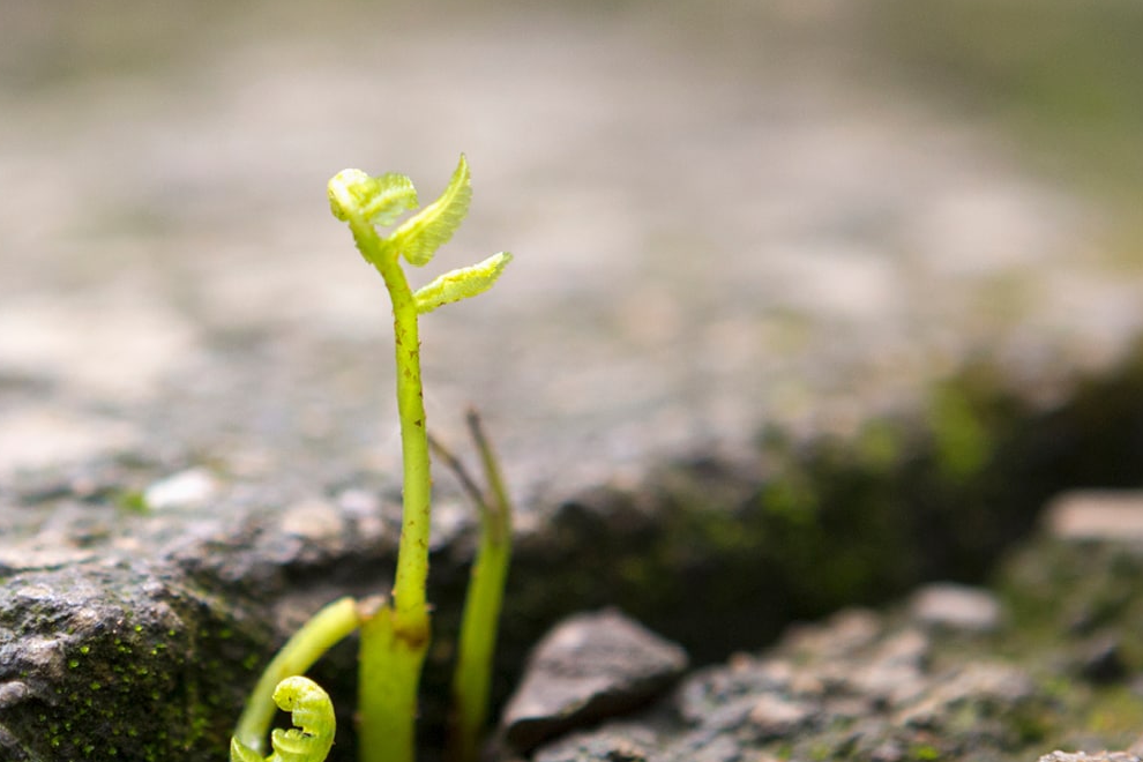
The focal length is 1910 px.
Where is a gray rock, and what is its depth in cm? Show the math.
Position in the image: (588, 677)
Edge pixels: (501, 721), (664, 639)
Size in pixels = √((664 - 501)² + (721 - 639)²) = 182 px
Physical size ≈ 1.3 cm
Depth = focal length · physical size / size in pixels = 1910 · 1.3 / 182 = 13.6 cm
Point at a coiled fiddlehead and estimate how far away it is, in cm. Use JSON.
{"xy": [298, 704], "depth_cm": 12.0}
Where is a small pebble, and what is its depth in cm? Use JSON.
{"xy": [956, 609], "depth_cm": 15.4}
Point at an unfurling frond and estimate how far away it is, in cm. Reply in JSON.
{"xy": [288, 742], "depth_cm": 12.0}
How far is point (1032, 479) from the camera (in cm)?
17.0
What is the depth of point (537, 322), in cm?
18.2
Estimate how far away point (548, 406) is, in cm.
16.3
